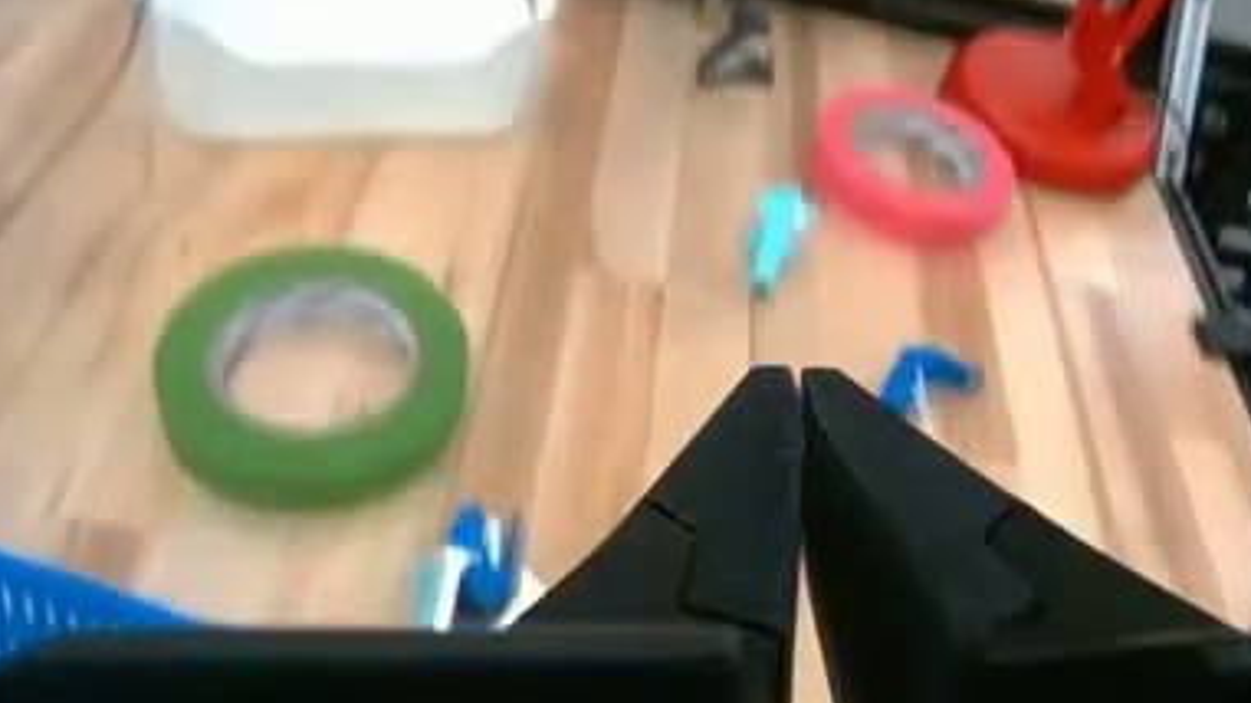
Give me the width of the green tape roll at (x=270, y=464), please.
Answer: Around 0.116m
